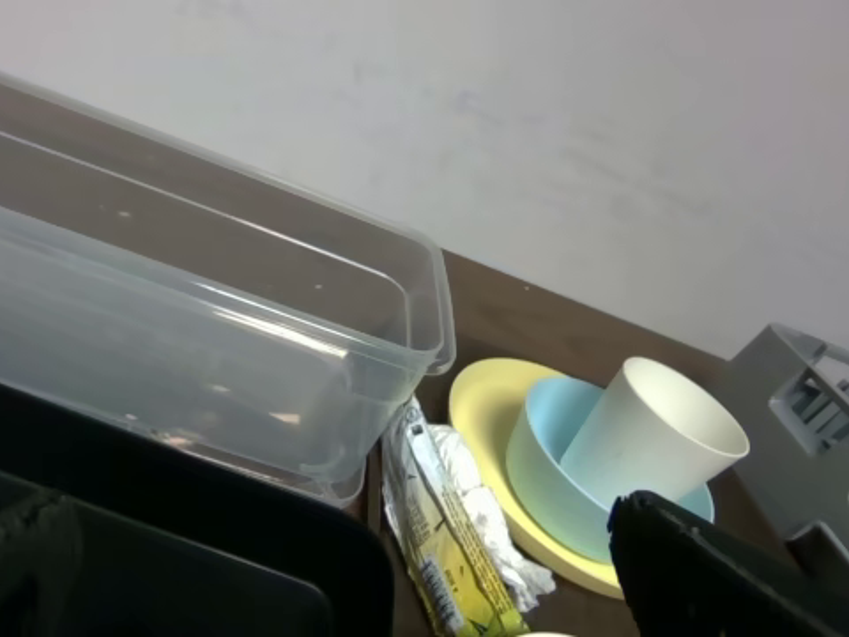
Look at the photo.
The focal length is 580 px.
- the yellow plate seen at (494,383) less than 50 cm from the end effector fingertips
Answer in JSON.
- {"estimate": true}
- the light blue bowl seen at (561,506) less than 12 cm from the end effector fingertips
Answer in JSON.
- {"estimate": false}
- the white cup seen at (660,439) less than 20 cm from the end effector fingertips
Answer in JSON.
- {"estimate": false}
